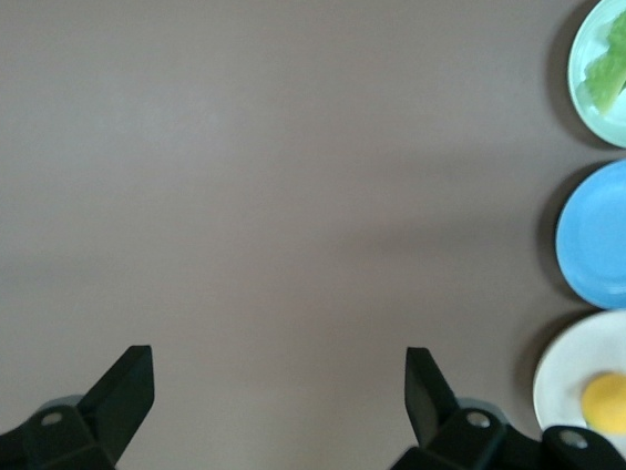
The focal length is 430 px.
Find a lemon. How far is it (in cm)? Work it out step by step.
Position in the image: (616, 400)
Edge pixels: (617, 373), (617, 433)
Size in the image = 433 - 373 = 60 px
Actual size ≈ 7.6 cm
Distance from the camera = focal length · actual size / size in the image = 430 · 7.6 / 60 = 54.5 cm
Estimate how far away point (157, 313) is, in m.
0.57
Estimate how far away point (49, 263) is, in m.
0.56
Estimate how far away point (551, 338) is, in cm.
58.8
